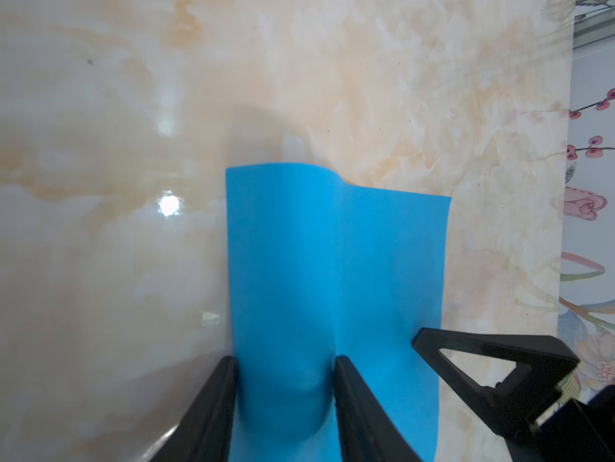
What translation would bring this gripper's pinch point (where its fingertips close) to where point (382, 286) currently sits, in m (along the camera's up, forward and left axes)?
(0.020, 0.054, -0.049)

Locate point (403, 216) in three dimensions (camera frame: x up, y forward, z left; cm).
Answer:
(0.8, 16.0, -5.7)

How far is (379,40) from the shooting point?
0.14 meters

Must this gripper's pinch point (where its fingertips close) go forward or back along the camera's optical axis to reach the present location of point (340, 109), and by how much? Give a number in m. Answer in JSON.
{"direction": "forward", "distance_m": 0.028}

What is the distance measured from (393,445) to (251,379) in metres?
0.05

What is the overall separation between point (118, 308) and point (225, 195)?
0.05m

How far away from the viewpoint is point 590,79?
0.46 meters

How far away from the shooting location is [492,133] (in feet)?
0.79

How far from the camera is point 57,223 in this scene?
0.06 meters

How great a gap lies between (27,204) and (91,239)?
0.61 inches

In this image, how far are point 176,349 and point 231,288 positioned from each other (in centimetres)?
2.5

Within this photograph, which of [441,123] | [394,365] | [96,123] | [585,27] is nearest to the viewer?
[96,123]

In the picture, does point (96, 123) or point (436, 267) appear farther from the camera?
point (436, 267)

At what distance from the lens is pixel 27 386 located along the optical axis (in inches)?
2.41

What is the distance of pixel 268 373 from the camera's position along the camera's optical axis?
0.287 feet

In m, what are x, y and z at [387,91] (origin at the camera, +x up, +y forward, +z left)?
(0.072, 0.145, -0.044)

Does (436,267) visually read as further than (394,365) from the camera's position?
Yes

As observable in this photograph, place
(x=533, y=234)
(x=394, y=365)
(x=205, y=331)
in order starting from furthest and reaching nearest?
1. (x=533, y=234)
2. (x=394, y=365)
3. (x=205, y=331)

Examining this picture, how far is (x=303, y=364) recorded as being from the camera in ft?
0.29

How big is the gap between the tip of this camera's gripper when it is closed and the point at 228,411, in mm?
23

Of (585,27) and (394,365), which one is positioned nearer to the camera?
(394,365)

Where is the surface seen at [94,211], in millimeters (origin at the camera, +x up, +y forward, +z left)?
(5, 68, 60)

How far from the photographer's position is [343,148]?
0.416 feet

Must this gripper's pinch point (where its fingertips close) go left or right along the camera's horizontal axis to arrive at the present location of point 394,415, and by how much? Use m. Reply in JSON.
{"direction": "right", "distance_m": 0.060}

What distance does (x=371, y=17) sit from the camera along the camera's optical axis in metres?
0.13

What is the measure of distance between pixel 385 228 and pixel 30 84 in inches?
5.83

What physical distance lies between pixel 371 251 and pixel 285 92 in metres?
0.09
